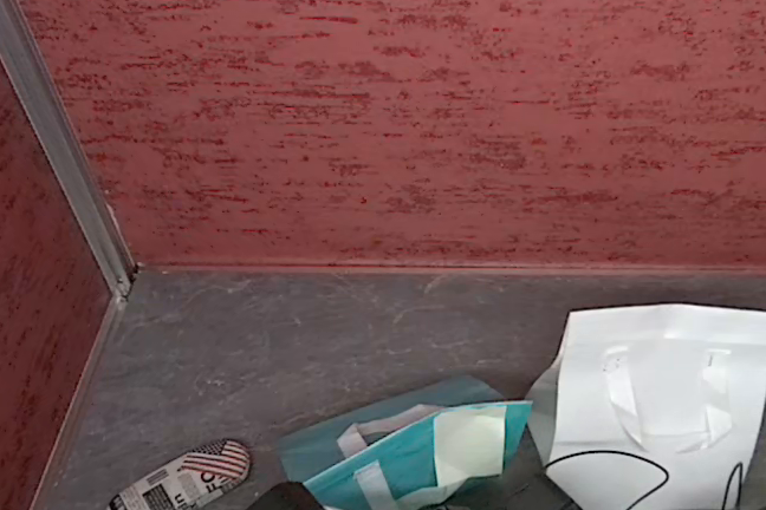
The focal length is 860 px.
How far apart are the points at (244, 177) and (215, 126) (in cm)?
8.0
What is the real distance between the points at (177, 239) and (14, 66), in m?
0.311
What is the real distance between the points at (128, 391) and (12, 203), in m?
0.265
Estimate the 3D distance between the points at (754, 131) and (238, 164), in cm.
66.6
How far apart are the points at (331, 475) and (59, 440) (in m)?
0.541
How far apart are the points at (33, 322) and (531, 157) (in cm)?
65.1
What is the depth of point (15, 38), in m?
0.959
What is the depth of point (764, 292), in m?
1.223
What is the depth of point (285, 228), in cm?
121.8
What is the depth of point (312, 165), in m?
1.120
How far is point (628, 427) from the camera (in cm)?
90.7
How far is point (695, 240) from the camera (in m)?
1.220
